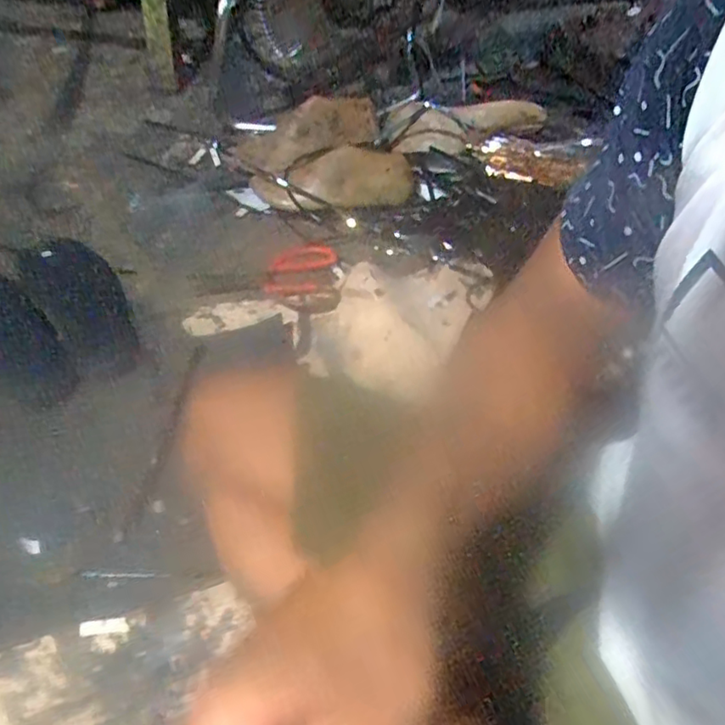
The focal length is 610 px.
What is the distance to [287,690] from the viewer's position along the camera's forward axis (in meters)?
0.19

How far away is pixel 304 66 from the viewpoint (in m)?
0.98

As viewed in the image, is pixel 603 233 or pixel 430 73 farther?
pixel 430 73

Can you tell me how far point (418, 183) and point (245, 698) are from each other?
2.569 ft

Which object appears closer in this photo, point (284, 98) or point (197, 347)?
point (197, 347)

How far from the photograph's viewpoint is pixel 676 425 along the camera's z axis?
25.8cm

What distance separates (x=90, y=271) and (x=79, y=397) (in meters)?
0.18

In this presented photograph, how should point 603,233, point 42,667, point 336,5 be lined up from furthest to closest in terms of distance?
point 336,5, point 42,667, point 603,233

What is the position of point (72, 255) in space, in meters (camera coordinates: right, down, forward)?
(-0.339, -0.126, 0.709)

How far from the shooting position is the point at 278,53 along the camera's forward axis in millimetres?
914

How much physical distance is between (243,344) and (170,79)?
1.805ft

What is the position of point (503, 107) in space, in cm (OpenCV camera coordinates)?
(21.5, -39.0, 92.7)

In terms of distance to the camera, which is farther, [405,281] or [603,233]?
[405,281]

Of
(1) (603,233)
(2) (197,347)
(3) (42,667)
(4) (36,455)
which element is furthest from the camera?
(2) (197,347)

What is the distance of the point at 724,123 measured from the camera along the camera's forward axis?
0.739ft

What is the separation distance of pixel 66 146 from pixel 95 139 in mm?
71

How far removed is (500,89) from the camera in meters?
1.12

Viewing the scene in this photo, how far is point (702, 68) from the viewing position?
23.3cm

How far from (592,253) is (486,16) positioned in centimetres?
100.4

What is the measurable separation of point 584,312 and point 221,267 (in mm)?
544

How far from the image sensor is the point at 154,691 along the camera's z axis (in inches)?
19.16

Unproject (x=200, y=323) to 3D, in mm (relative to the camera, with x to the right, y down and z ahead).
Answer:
(-187, -45, 703)

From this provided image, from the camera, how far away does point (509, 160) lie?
0.89m
